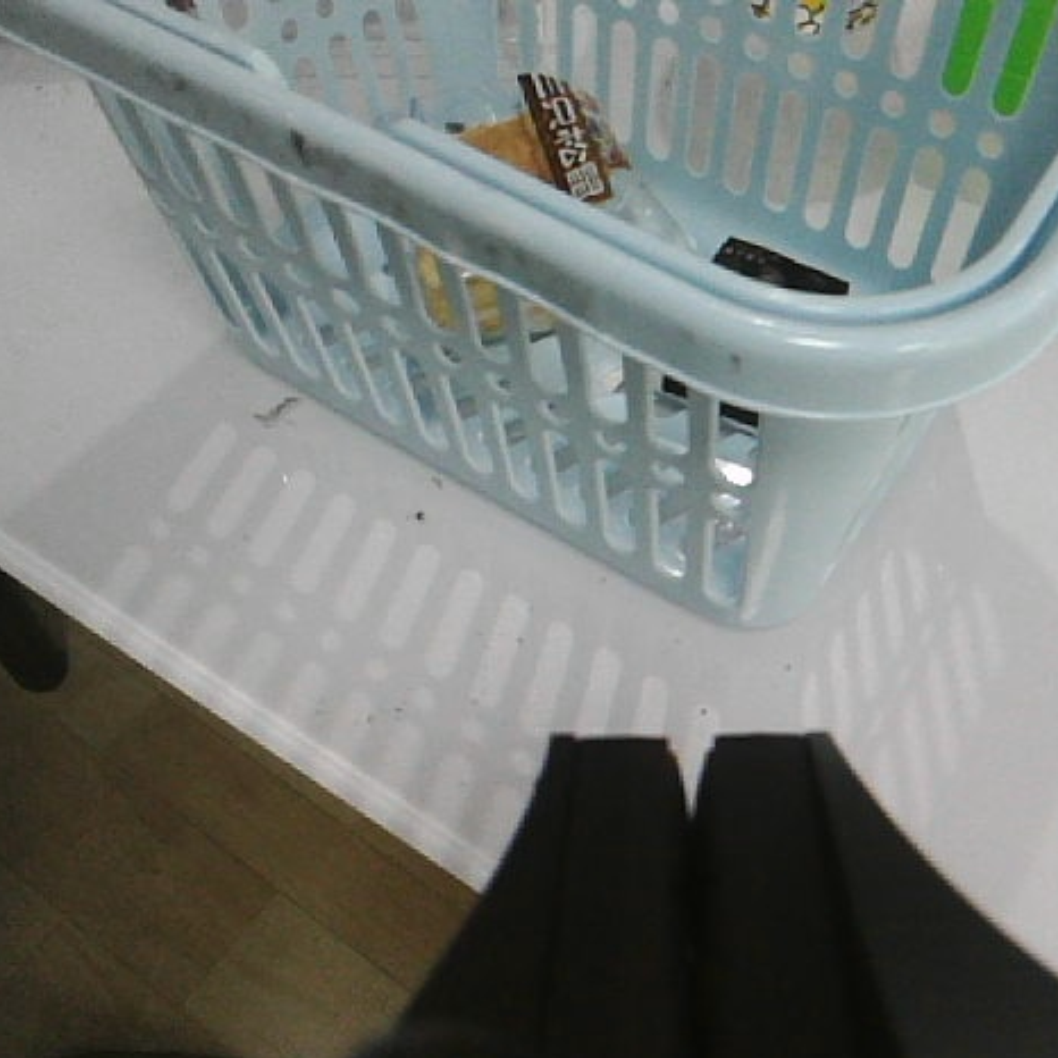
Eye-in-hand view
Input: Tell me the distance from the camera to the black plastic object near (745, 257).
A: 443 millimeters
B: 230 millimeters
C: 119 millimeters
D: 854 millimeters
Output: A: 443 millimeters
